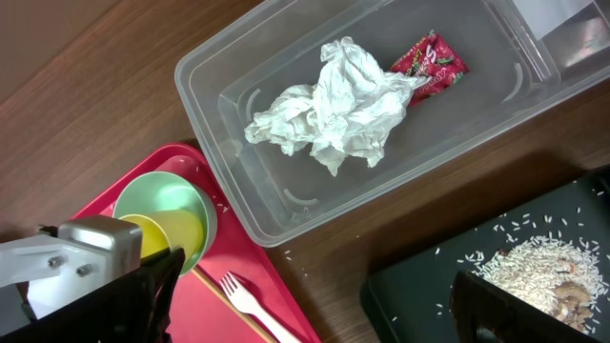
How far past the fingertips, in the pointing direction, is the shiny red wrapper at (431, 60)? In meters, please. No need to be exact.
In the pointing direction, the distance still to close between the jaws and the shiny red wrapper at (431, 60) is 0.25m.
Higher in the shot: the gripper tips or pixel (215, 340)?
The gripper tips are higher in the shot.
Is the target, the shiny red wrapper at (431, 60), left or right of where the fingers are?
In this image, the shiny red wrapper at (431, 60) sits on the gripper's right.
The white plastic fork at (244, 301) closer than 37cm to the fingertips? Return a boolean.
true
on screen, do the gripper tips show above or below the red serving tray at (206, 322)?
In the image, the gripper tips are above the red serving tray at (206, 322).
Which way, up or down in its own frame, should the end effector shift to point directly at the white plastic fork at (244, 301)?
In the end effector's frame, pointing straight at the white plastic fork at (244, 301) requires the gripper to move down.
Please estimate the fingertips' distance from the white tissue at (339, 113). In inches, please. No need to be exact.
Distance from the claw tips to the white tissue at (339, 113) is estimated at 9in.
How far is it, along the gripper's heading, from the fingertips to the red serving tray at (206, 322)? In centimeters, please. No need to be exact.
The approach depth from the fingertips to the red serving tray at (206, 322) is about 19cm.
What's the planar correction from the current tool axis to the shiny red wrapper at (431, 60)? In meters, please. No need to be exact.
Aligning the claw with the shiny red wrapper at (431, 60) in the tool frame takes 0.13m to the right and 0.04m up.
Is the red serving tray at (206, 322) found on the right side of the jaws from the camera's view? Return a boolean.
false
